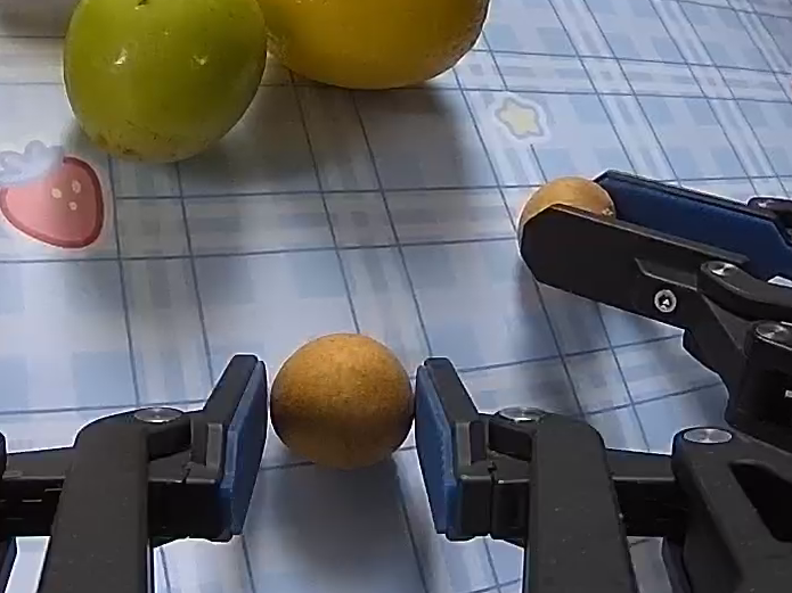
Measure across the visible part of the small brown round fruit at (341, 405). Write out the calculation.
Actual size ≈ 2.4 cm
Edge pixels: (341, 334), (341, 468)
Size in the image = 468 - 334 = 134 px
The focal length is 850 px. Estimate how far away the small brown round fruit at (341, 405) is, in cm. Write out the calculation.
Depth = focal length × actual size / size in the image = 850 × 2.4 / 134 = 15.2 cm
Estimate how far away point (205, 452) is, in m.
0.106
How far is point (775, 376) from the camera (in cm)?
13.1
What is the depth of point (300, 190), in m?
0.209
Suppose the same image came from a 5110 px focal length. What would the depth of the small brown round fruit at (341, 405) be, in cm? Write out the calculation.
Depth = focal length × actual size / size in the image = 5110 × 2.4 / 134 = 91.5 cm
